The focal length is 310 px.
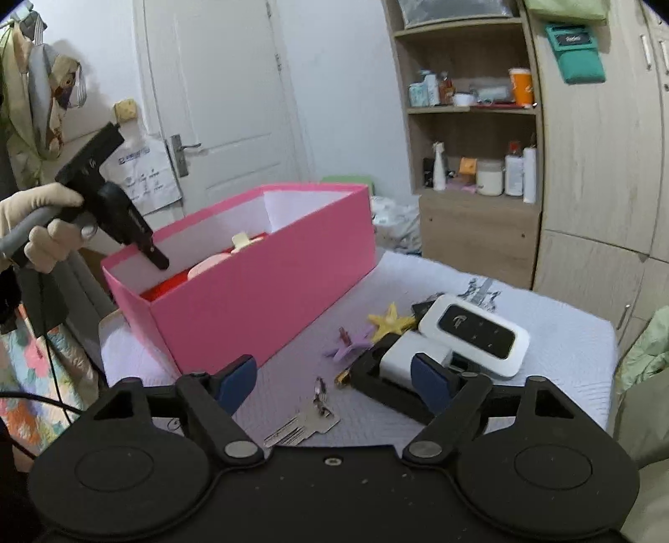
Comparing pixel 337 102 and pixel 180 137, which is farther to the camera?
pixel 337 102

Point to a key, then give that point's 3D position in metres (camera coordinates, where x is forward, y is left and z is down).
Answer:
(305, 425), at (0.218, 0.020, 0.101)

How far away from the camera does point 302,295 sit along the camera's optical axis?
0.301 metres

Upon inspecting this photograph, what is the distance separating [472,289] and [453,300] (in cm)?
7.4

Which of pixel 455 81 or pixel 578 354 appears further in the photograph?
pixel 455 81

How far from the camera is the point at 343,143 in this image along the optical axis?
1.556m

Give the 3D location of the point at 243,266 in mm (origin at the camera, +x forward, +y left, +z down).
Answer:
(236, 69, -18)

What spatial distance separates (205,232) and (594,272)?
3.377 feet

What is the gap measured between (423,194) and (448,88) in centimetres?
42.6

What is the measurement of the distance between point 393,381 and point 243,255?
14.8 cm

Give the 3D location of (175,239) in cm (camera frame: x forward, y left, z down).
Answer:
(37.7, 21.0, -6.8)

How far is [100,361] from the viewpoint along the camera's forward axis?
836mm

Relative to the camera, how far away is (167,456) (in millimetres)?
50

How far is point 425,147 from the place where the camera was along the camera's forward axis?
1080mm

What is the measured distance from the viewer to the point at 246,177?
1492 mm

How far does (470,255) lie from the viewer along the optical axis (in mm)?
1044

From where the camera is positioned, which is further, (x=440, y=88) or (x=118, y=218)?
(x=440, y=88)

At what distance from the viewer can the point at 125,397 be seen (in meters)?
0.072
